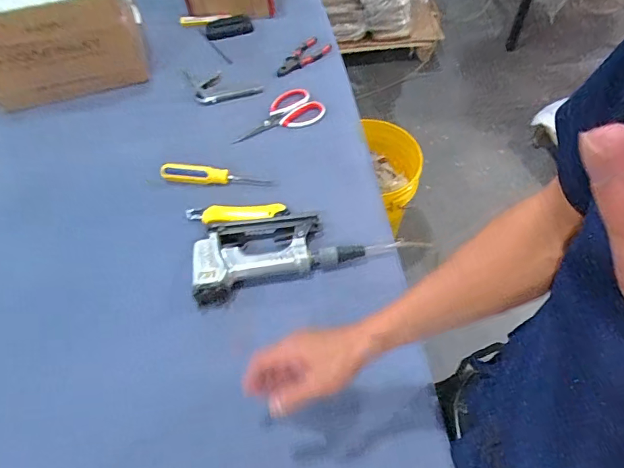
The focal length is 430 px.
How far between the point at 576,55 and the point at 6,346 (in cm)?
242.7

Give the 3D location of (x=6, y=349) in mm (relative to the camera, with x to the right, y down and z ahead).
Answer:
(-444, 167, 635)

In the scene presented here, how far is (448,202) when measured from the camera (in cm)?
180.4

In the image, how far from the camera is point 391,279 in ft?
2.16

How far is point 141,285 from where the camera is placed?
26.70 inches

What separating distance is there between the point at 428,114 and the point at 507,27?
0.61 m

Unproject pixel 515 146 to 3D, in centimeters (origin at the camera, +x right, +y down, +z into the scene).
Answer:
(87.0, -37.5, 180.1)

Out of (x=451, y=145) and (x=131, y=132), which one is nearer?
(x=131, y=132)

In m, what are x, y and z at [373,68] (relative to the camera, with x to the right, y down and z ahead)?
(0.302, -0.801, 2.067)

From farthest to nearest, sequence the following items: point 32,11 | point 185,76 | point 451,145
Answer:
point 451,145 → point 185,76 → point 32,11

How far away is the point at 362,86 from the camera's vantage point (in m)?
2.10

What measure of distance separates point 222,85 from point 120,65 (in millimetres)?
220

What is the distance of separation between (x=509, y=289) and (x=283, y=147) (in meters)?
0.53

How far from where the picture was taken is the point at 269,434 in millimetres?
529

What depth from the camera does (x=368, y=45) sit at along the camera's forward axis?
2020 mm

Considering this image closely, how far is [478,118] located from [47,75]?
1.66 m

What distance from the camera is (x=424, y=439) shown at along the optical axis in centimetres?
51.9

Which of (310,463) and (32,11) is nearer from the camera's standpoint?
(310,463)

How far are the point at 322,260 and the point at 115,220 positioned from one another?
373mm

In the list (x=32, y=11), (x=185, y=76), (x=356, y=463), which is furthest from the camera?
(x=185, y=76)

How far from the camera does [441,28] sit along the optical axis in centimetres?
217.9

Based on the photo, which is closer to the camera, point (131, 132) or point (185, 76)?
point (131, 132)

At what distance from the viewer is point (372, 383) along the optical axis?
1.828 ft
